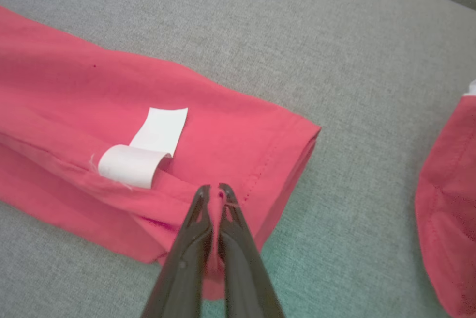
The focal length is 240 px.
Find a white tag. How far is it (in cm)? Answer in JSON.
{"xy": [130, 161], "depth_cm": 11.3}
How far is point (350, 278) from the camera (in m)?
0.131
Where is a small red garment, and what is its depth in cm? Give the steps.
Position in the image: (14, 105)
Edges: (42, 220), (112, 51)
Size in the image = √((112 − 42)² + (220 − 51)²) = 183 px
Real size ≈ 11.7 cm
Depth = focal length × real size / size in the image = 240 × 11.7 / 183 = 15.3 cm
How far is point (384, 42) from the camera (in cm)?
18.5
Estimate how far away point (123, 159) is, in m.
0.114
